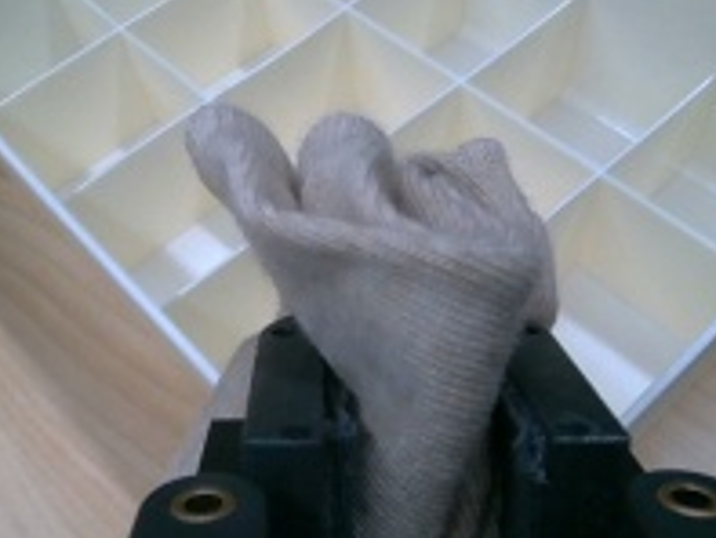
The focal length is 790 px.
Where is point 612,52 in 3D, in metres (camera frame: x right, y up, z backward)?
(0.094, 0.080, -0.303)

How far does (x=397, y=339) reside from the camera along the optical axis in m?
0.08

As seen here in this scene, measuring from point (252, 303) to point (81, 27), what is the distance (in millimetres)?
153

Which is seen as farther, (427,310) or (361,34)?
(361,34)

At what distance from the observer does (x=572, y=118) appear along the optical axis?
0.32 metres

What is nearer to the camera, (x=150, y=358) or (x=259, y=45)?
(x=150, y=358)

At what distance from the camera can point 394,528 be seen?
0.08 meters

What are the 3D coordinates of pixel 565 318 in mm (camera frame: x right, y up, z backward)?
(69, -17, -265)

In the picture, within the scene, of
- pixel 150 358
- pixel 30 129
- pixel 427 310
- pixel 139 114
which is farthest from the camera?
pixel 139 114

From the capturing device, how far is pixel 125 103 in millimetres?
317

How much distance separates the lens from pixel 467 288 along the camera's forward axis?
0.261 feet

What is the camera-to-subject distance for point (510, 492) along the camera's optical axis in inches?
3.20

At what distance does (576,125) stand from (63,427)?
0.22m

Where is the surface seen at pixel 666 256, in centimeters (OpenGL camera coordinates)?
(9.2, 0.3, -23.9)

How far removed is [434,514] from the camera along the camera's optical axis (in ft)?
0.27

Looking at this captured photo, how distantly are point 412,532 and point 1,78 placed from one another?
0.30 meters

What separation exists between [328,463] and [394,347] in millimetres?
14

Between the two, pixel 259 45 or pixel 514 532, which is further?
pixel 259 45

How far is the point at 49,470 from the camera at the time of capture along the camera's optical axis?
25.3 cm

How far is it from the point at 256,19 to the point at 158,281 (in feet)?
0.41

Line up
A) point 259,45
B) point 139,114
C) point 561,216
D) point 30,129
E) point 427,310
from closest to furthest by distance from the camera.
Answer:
point 427,310
point 561,216
point 30,129
point 139,114
point 259,45

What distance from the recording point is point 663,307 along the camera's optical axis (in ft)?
0.83

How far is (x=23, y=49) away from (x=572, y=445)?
315 mm
